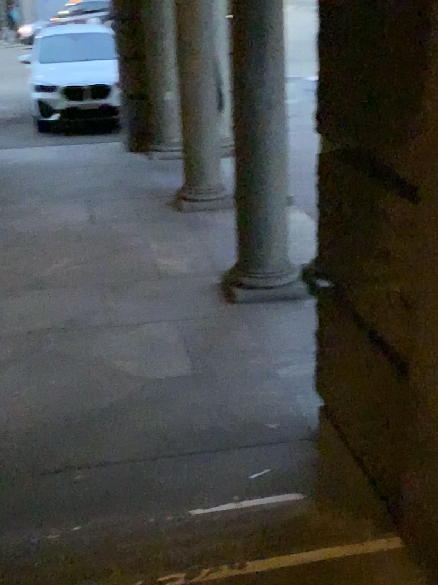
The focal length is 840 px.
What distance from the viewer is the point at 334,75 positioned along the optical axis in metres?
2.66

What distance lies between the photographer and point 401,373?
2.33 m

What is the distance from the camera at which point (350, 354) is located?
9.08 ft

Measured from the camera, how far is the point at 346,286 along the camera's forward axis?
2759 mm

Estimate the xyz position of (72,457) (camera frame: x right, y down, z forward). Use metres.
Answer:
(-0.78, 0.87, 4.43)

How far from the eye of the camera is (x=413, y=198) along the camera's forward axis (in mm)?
2111

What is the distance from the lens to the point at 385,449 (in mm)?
2527

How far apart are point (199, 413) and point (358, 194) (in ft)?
8.42

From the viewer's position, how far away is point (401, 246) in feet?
7.35

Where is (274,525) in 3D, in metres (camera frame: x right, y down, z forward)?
(0.20, 0.84, 2.97)

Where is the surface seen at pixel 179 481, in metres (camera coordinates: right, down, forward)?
(-0.20, 0.94, 4.13)

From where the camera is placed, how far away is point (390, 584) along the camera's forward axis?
2162 millimetres

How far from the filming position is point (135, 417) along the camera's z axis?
4872 mm
